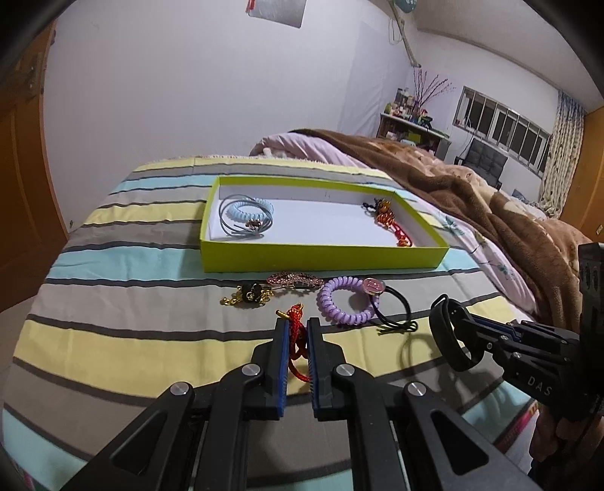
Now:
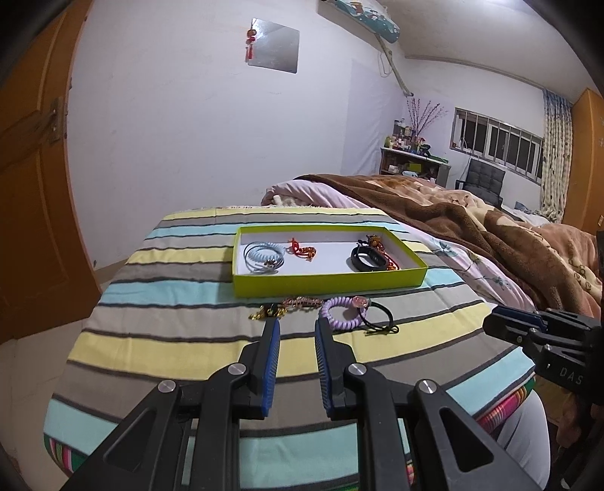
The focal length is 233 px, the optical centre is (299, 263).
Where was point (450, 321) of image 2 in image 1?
hidden
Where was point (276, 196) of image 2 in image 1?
[266, 149]
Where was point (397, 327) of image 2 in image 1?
[416, 323]
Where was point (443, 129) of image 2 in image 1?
[448, 105]
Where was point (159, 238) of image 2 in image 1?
[124, 193]
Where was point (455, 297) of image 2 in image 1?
[474, 286]
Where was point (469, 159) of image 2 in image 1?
[471, 138]
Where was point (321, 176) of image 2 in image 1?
[318, 131]
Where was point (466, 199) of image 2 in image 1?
[468, 176]
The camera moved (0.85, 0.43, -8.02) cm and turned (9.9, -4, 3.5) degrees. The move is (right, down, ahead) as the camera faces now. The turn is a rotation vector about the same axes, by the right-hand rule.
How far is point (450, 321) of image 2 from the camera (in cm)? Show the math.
In image 1: hidden, so can't triangulate
Depth by eye ≈ 26.1 cm
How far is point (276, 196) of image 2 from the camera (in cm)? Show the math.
In image 1: (266, 149)
Lens distortion: too large to triangulate
Depth by eye ≈ 86.4 cm
